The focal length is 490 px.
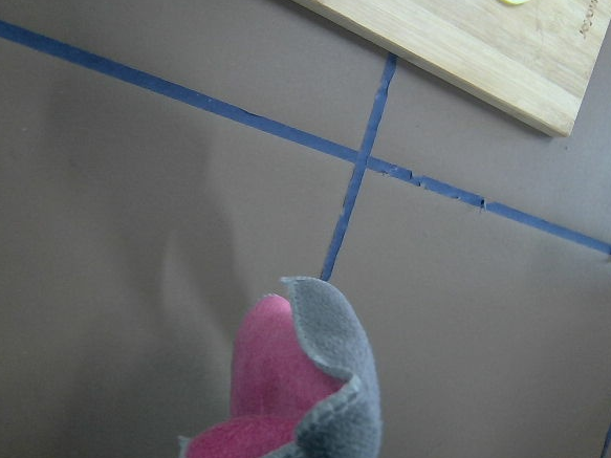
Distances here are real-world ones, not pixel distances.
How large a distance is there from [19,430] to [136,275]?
13.0 cm

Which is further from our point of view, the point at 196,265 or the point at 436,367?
the point at 436,367

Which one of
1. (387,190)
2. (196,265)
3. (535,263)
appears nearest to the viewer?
(196,265)

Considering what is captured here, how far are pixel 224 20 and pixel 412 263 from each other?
0.242m

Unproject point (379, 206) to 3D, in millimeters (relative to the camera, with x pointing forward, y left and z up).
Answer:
(399, -61, 18)

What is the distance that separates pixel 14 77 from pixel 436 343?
15.10 inches

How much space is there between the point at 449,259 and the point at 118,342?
277 millimetres

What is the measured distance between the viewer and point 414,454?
450mm

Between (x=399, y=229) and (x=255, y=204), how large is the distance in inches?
4.97

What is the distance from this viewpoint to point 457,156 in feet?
1.369

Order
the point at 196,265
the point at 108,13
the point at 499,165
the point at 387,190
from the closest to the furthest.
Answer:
the point at 108,13 → the point at 196,265 → the point at 387,190 → the point at 499,165

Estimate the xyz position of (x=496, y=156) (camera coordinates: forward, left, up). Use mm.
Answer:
(431, -169, 64)

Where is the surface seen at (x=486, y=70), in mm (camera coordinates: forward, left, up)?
(397, -148, 129)

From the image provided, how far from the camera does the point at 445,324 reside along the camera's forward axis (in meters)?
0.440

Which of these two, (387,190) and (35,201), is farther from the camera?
(387,190)

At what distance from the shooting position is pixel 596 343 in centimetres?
51.1

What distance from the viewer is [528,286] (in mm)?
467

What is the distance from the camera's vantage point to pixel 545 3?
0.407 meters

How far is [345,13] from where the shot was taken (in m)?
0.349

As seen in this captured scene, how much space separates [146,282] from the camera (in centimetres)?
34.5

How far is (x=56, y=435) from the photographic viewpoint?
0.339 meters

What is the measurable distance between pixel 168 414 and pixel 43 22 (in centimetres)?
28.0

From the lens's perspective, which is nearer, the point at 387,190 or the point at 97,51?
the point at 97,51
